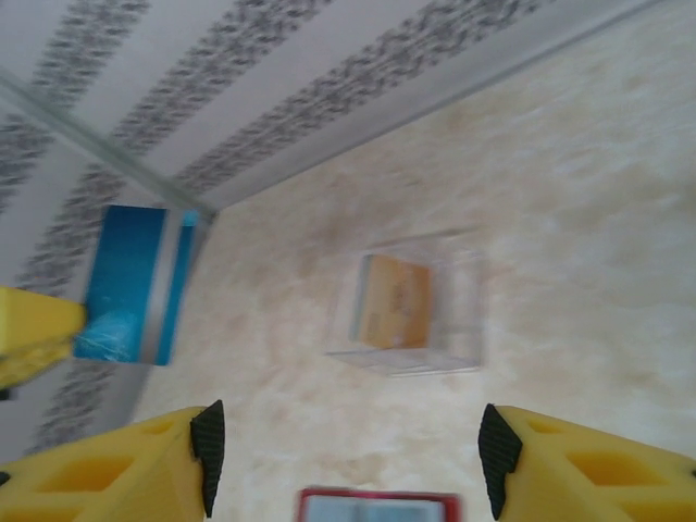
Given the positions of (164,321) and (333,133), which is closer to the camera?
(164,321)

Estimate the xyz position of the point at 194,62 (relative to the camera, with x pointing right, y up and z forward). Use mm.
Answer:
(-218, 288, 601)

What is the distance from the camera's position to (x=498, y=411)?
0.276 ft

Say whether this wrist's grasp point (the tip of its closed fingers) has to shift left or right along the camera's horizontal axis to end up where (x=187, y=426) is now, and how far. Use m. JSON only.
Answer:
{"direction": "left", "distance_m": 0.030}

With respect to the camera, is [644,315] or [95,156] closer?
[644,315]

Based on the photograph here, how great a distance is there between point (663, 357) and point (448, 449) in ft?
0.514

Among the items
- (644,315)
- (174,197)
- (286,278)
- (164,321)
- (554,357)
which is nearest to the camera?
(164,321)

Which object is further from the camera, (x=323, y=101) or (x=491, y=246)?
(x=323, y=101)

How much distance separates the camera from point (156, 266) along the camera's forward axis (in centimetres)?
23.0

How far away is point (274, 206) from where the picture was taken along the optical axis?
72.8 centimetres

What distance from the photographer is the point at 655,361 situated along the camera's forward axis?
0.261 m

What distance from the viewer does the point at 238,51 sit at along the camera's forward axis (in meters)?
0.570

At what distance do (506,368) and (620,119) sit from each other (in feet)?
0.763

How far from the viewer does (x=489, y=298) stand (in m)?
0.361

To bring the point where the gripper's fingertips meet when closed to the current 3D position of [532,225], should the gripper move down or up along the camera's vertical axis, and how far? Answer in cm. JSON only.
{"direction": "up", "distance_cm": 7.0}

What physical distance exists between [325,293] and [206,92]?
37.5 centimetres

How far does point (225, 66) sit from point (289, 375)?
432 mm

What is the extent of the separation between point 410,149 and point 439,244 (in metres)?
0.167

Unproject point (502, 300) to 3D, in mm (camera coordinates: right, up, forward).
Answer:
(127, -29, 352)

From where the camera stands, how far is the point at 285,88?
0.608 meters

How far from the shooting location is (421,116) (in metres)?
0.562

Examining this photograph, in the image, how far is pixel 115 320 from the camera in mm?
223

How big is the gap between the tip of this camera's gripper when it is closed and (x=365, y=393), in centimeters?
31.9

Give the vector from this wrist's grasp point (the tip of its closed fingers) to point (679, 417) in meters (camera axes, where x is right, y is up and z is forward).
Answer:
(0.188, -0.051, 0.148)

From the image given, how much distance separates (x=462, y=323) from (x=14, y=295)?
30.8cm

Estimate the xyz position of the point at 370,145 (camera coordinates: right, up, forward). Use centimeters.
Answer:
(3.2, 17.2, 61.1)

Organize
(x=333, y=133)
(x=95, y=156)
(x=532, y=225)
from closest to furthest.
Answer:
(x=532, y=225) < (x=333, y=133) < (x=95, y=156)
